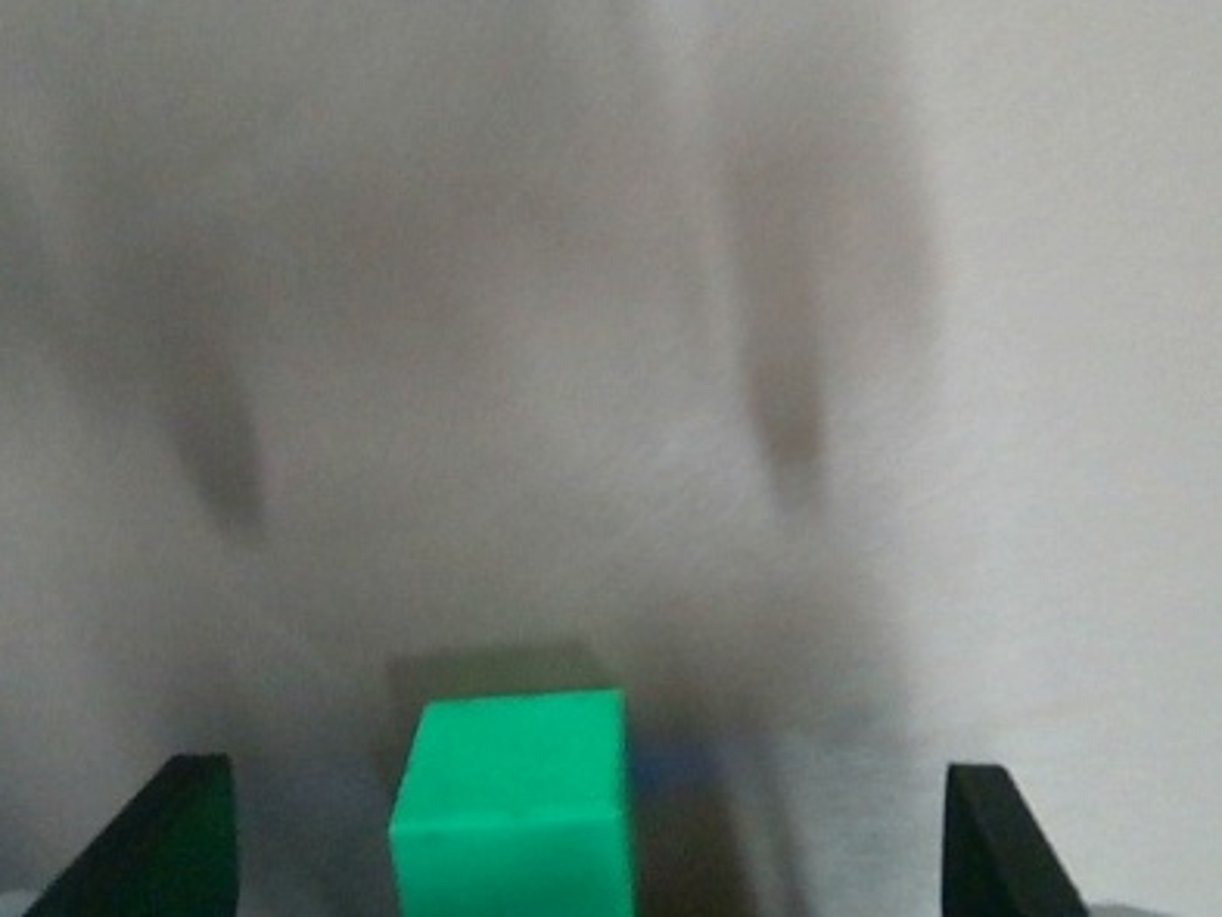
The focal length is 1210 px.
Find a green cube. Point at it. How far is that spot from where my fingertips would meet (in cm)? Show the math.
Where the fingertips would meet: pixel (593, 838), depth ≈ 16.4 cm
Green cube: pixel (511, 828), depth ≈ 15.9 cm
Ahead = object depth − fingertip depth = 15.9 − 16.4 = -0.5 cm
Right of the fingertips ≈ -1.0 cm
Down from the fingertips ≈ -0.3 cm
Straight-line distance = √(ahead² + right² + down²) = √((-0.5)² + (-1.0)² + (-0.3)²) = 1.2 cm
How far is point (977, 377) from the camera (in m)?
0.191
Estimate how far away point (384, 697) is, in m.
0.202
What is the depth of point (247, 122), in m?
0.171
